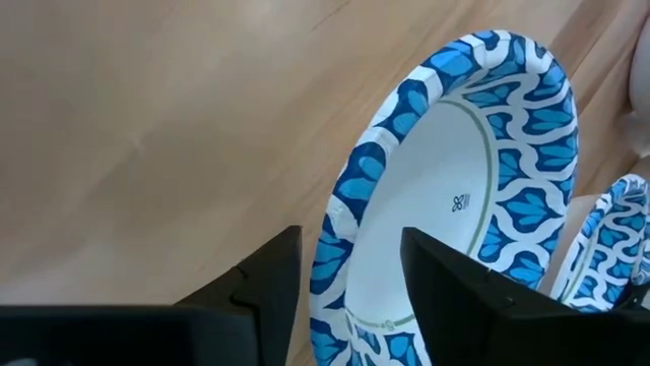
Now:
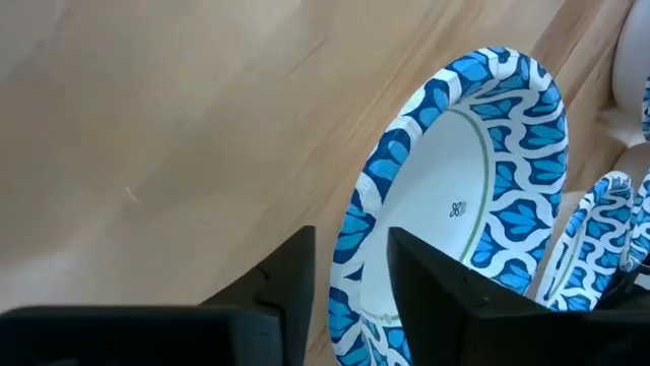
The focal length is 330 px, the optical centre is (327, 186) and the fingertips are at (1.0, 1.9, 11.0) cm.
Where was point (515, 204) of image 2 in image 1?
[522, 193]
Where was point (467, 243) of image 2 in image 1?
[473, 237]
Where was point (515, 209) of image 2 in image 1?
[523, 199]
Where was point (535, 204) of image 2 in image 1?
[544, 192]
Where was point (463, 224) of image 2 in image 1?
[468, 217]
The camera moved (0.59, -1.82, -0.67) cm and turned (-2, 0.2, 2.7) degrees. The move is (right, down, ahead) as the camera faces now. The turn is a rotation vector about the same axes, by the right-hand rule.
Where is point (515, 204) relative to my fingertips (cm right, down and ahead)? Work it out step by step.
Same point in image 1: (522, 193)
Lens distortion: small
Corrected for the turn = (522, 193) rotated by (2, -0.2, -2.7) degrees = (520, 172)
Parallax in y = 172 − 204 = -32 px
Pixels from centre = 172 − 186 = -14 px
Depth = (focal length × move down − pixels from centre × move ahead) / parallax = (330 × (-1.82) − (-14) × (-0.67)) / (-32) = (-600.6 − 9.38) / (-32) = -609.98 / (-32) = 19.1 cm
Right of the camera = (x − centre x) × depth / focal length = (515 − 327) × 19.1 / 330 = 10.9 cm
Down from the camera = (y − centre y) × depth / focal length = (204 − 186) × 19.1 / 330 = 1.0 cm
Offset = (right, down, depth) − fingertips = (10.9, 1.0, 19.1) − (1.0, 1.9, 11.0) = (9.9, -0.9, 8.1) cm
Between the fingers? no
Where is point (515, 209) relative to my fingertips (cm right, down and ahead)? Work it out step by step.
Same point in image 1: (523, 199)
Lens distortion: small
Corrected for the turn = (523, 199) rotated by (2, -0.2, -2.7) degrees = (522, 178)
Parallax in y = 178 − 209 = -31 px
Pixels from centre = 178 − 186 = -8 px
Depth = (focal length × move down − pixels from centre × move ahead) / parallax = (330 × (-1.82) − (-8) × (-0.67)) / (-31) = (-600.6 − 5.36) / (-31) = -605.96 / (-31) = 19.5 cm
Right of the camera = (x − centre x) × depth / focal length = (515 − 327) × 19.5 / 330 = 11.1 cm
Down from the camera = (y − centre y) × depth / focal length = (209 − 186) × 19.5 / 330 = 1.4 cm
Offset = (right, down, depth) − fingertips = (11.1, 1.4, 19.5) − (1.0, 1.9, 11.0) = (10.1, -0.5, 8.5) cm
Between the fingers? no
